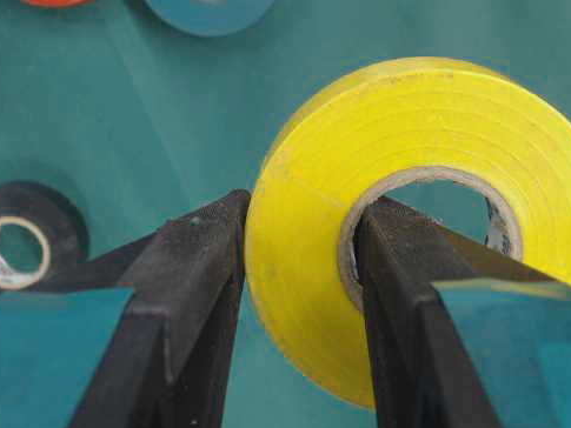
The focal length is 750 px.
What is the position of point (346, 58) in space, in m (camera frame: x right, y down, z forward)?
(0.030, -0.077, 0.369)

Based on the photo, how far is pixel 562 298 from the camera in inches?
3.41

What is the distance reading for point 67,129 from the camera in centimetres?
37.9

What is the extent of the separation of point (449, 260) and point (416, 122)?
0.033 metres

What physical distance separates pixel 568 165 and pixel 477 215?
26.1cm

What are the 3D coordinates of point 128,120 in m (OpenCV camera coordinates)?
(-0.079, -0.047, 0.377)

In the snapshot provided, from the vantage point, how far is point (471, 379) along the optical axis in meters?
0.074

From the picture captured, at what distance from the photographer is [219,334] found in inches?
5.20

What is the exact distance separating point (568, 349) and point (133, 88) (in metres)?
0.324

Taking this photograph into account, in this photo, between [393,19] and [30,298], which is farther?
[393,19]

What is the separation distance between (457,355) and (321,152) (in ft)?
0.202

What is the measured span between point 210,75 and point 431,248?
276 mm

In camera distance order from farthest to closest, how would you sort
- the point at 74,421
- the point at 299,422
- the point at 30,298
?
1. the point at 299,422
2. the point at 30,298
3. the point at 74,421

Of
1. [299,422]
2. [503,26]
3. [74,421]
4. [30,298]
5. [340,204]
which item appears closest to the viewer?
[74,421]

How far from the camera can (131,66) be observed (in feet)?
1.217

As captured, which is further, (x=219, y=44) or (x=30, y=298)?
(x=219, y=44)

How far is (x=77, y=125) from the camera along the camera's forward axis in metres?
0.378

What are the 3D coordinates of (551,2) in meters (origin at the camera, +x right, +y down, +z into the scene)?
(0.130, -0.103, 0.361)

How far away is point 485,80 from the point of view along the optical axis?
4.93 inches

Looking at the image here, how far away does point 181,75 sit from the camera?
37.2 cm

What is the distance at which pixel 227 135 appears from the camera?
37.8 cm

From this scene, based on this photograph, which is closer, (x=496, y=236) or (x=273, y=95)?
(x=496, y=236)

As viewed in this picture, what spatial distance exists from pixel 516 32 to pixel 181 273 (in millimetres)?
307
